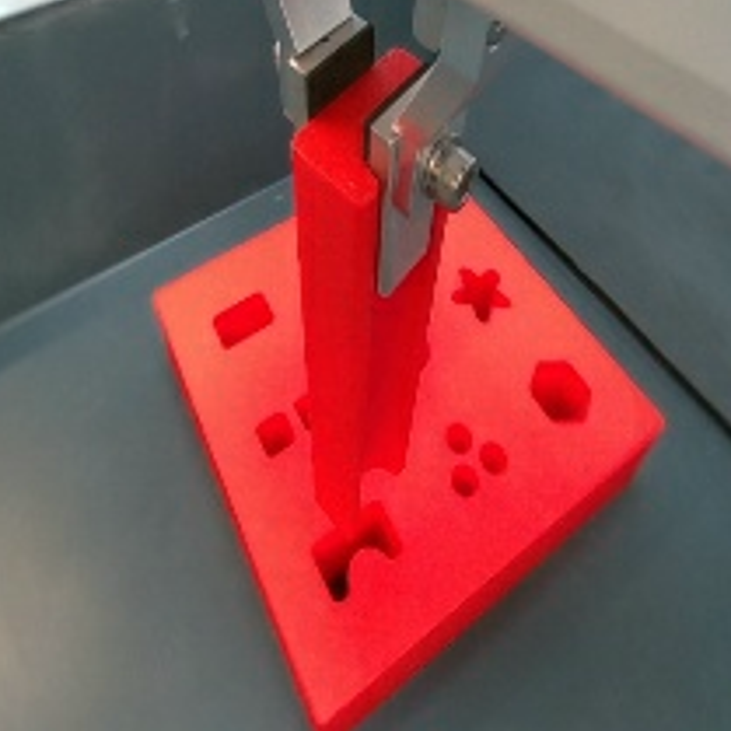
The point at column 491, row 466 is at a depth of 31 cm.
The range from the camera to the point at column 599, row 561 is 33 cm.
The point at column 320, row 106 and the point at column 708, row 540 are 32 cm apart.
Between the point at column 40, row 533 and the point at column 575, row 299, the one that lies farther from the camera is the point at column 575, row 299.
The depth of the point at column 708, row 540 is 34 cm.
